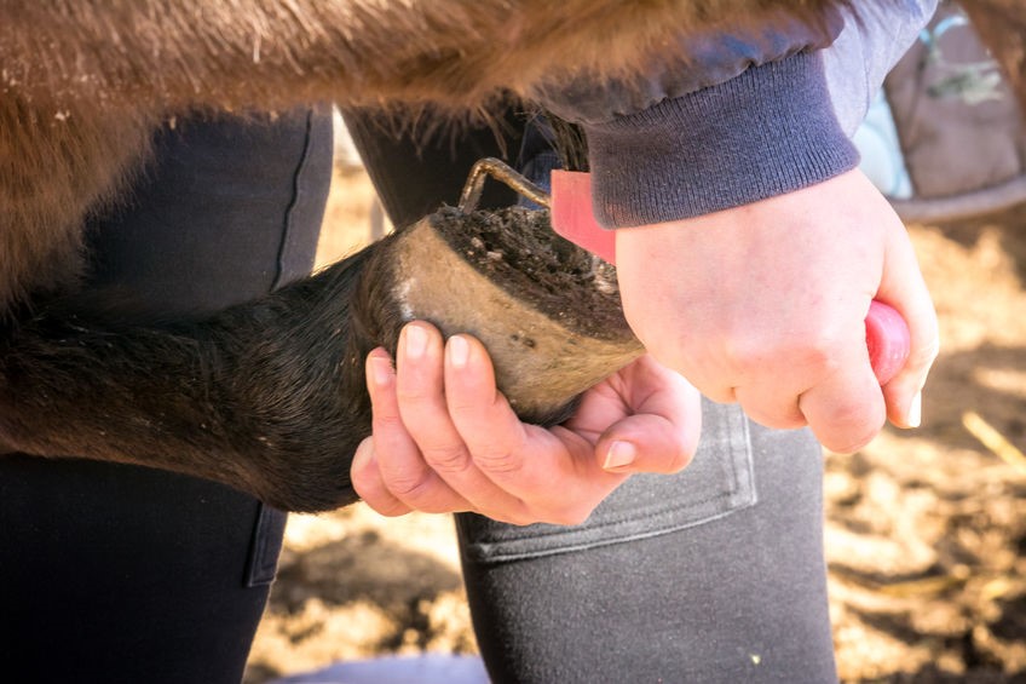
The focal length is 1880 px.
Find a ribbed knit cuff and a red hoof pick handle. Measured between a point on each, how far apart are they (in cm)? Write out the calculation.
Ribbed knit cuff: pixel (719, 147), depth ~ 55.7 cm
Red hoof pick handle: pixel (603, 243), depth ~ 62.7 cm
Offset in the image plane ~ 4.0 cm
Depth offset = 62.7 - 55.7 = 7.0 cm
Straight-line distance = sqrt(offset in the image plane**2 + depth offset**2) = sqrt(4.0**2 + 7.0**2) = 8.1 cm
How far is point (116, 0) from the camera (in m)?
0.520
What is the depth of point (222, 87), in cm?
54.3
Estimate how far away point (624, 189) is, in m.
0.568
